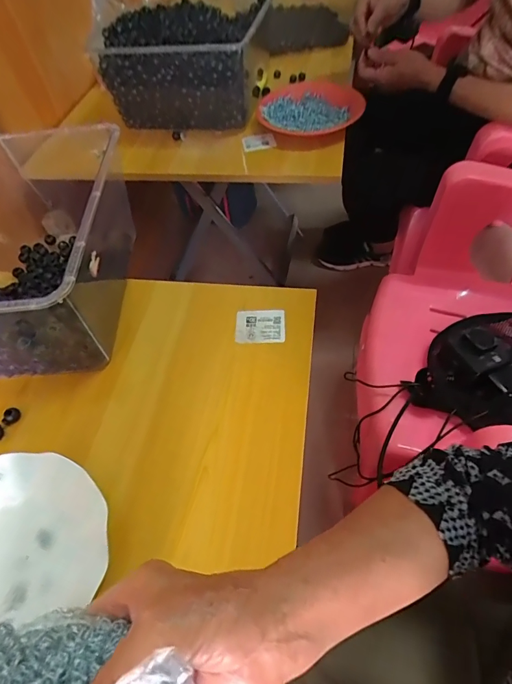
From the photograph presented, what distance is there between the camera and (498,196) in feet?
1.952

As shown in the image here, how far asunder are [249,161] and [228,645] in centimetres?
74.1

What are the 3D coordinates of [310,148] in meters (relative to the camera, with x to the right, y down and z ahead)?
(0.095, -0.335, 0.676)

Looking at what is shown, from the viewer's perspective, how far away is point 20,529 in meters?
0.353

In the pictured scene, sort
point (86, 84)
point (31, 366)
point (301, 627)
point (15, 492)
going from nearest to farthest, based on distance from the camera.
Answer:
point (301, 627) → point (15, 492) → point (31, 366) → point (86, 84)

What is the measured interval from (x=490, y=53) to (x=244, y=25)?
481mm

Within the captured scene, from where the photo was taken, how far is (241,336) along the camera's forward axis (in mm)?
465

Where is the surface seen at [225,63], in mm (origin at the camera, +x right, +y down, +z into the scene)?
(-50, -459, 643)

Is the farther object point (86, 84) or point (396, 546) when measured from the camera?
point (86, 84)

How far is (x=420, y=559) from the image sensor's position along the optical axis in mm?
249

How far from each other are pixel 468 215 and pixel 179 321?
500 mm

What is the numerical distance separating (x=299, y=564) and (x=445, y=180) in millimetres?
643

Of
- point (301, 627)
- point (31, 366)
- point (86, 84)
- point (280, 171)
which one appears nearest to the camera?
point (301, 627)

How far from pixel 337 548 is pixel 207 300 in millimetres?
332

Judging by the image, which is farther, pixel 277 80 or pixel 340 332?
pixel 340 332

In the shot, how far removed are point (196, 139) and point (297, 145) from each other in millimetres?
225

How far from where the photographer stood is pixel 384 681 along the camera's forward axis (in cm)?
35.5

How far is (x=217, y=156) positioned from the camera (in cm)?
80.8

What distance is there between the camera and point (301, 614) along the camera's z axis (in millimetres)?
206

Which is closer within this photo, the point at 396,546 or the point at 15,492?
the point at 396,546

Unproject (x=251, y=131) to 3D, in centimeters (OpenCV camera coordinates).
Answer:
(-0.9, -40.0, 74.3)

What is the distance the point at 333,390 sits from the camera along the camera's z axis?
951mm

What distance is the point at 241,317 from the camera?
48.4cm
